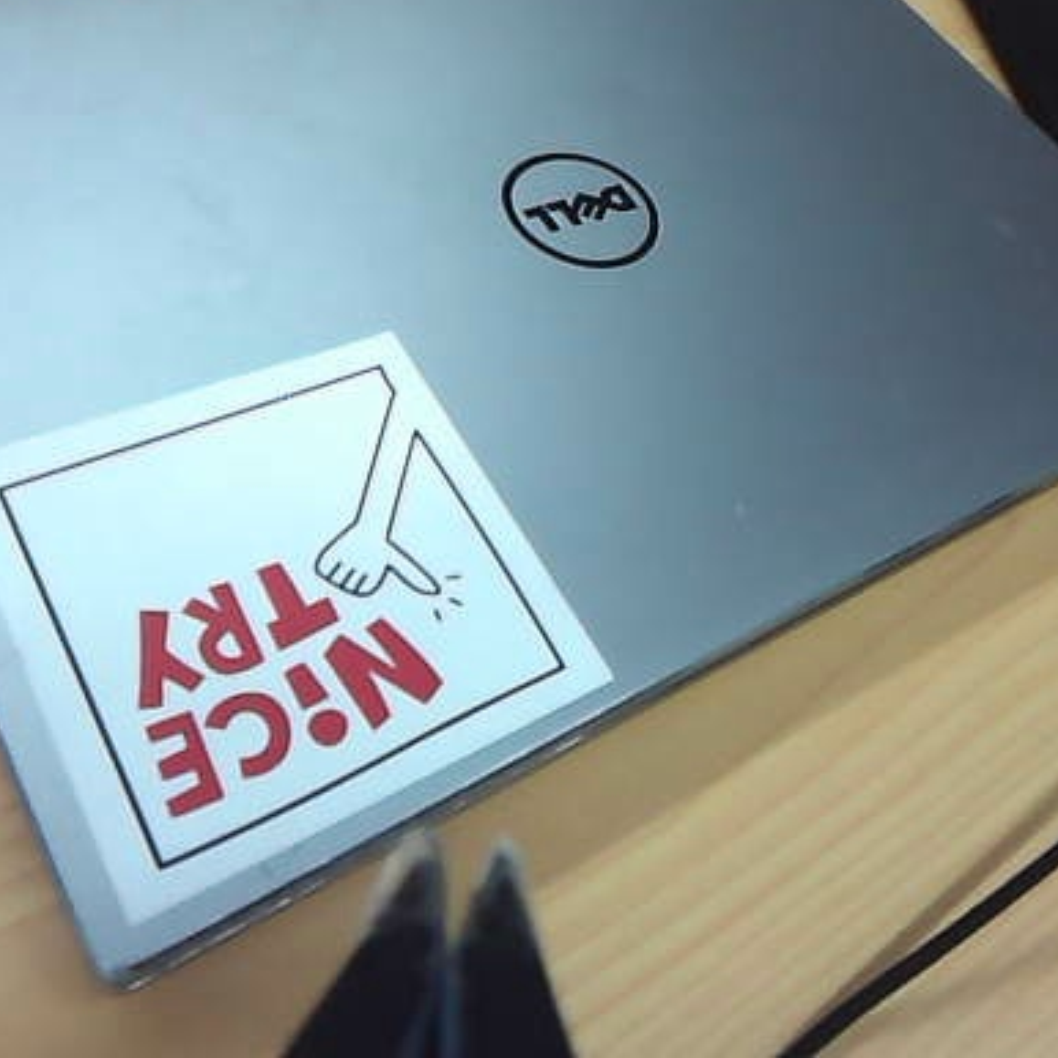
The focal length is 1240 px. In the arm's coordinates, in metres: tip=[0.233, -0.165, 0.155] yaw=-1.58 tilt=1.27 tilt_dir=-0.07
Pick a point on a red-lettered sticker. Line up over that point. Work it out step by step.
Red-lettered sticker: pixel (269, 596)
Spot straight below the gripper: below the image
Error right in the image: about -0.029 m
Error up in the image: about 0.091 m
Image right, in the arm's axes = (cos(yaw), sin(yaw)) = (cos(-1.58), sin(-1.58)) = (-0.009, -1.000)
Image up, in the arm's axes = (-sin(yaw), cos(yaw)) = (1.000, -0.009)
Move = error right * image right + error up * image up = -0.029 * (-0.009, -1.000) + 0.091 * (1.000, -0.009) = (0.091, 0.028) m
Target = tip + move = (0.233, -0.165) + (0.091, 0.028) = (0.324, -0.137) m
Distance to move = sqrt(0.091^2 + 0.028^2) = 0.095 m
Lined up already (within 0.02 m)? 0.095 >= 0.02, so no
